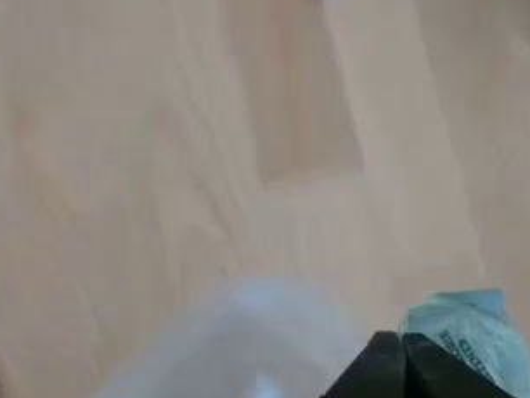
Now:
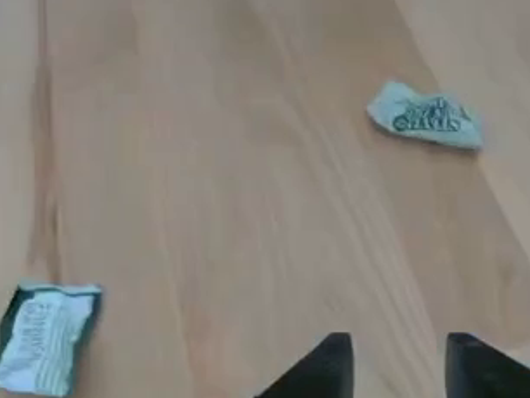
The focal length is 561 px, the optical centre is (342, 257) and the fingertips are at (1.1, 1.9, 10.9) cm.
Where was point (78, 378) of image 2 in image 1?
out of view
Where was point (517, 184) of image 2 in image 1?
[352, 30]
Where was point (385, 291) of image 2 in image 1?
[216, 116]
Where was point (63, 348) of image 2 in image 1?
out of view
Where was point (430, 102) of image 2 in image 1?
out of view
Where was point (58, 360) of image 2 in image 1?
out of view
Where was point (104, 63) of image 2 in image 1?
out of view
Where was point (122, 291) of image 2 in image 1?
out of view
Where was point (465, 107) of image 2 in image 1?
out of view
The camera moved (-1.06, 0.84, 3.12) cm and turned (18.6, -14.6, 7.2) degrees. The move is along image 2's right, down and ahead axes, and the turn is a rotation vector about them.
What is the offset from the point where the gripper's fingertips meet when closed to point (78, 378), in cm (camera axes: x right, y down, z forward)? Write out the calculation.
In image 1: out of view, so can't triangulate
Depth by eye: about 20.9 cm
Right of the camera = (x - centre x) * depth / focal length = (78 - 342) * 20.9 / 561 = -9.8 cm
Down from the camera = (y - centre y) * depth / focal length = (378 - 257) * 20.9 / 561 = 4.5 cm
Offset = (right, down, depth) - fingertips = (-9.8, 4.5, 20.9) - (1.1, 1.9, 10.9) = (-10.9, 2.6, 10.0) cm
If I closed now, would that point be between the fingertips? no
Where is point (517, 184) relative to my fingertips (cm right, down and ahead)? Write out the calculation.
In image 1: (352, 30)
Lens distortion: small
Without the rotation = (352, 30) rotated by (-18.6, 14.6, -7.2) degrees = (477, 212)
Shift in x = 477 - 517 = -40 px
Pixels from centre = 477 - 342 = 135 px
Depth = (focal length * move right - pixels from centre * move ahead) / shift = (561 * (-1.06) - 135 * 3.12) / (-40) = (-594.66 - 421.2) / (-40) = -1015.86 / (-40) = 25.4 cm
Right of the camera = (x - centre x) * depth / focal length = (517 - 342) * 25.4 / 561 = 7.9 cm
Down from the camera = (y - centre y) * depth / focal length = (184 - 257) * 25.4 / 561 = -3.3 cm
Offset = (right, down, depth) - fingertips = (7.9, -3.3, 25.4) - (1.1, 1.9, 10.9) = (6.8, -5.2, 14.5) cm
If I closed now, would that point be between the fingertips? no
